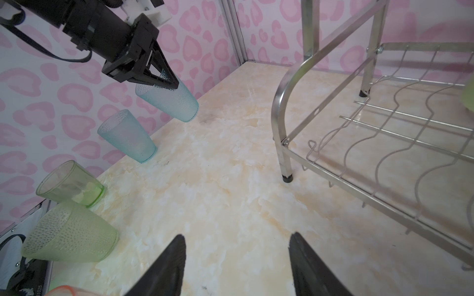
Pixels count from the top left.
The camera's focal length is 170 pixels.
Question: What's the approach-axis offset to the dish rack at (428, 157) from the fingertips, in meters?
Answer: about 0.127 m

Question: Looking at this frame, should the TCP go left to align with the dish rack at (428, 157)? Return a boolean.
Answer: false

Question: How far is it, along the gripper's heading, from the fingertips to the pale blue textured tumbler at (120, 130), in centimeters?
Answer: about 28.4 cm

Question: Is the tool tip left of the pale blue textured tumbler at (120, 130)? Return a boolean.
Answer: false

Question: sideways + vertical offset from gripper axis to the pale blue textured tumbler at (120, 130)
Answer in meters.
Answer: left 0.249 m / down 0.042 m

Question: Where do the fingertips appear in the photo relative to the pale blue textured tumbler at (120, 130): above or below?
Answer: below

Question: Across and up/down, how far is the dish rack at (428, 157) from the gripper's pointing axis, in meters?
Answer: right 0.259 m / down 0.021 m

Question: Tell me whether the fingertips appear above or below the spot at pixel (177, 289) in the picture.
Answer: above

